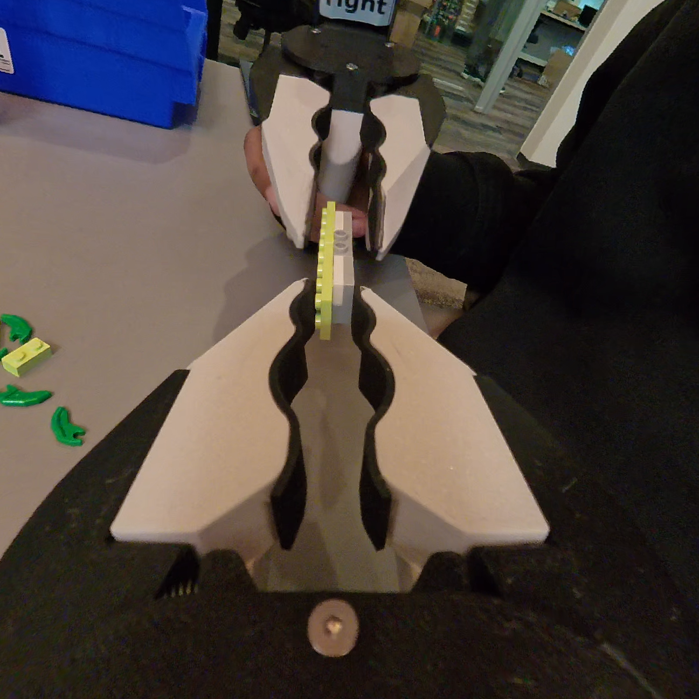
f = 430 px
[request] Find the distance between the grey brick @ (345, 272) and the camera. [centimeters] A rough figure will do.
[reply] 13 cm
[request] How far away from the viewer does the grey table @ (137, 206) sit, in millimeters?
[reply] 280 mm
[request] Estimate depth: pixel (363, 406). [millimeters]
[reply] 229 mm
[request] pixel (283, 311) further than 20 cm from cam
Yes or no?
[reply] no
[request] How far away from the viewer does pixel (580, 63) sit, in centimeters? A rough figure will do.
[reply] 243 cm
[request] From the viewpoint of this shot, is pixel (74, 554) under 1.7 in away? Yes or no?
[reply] no
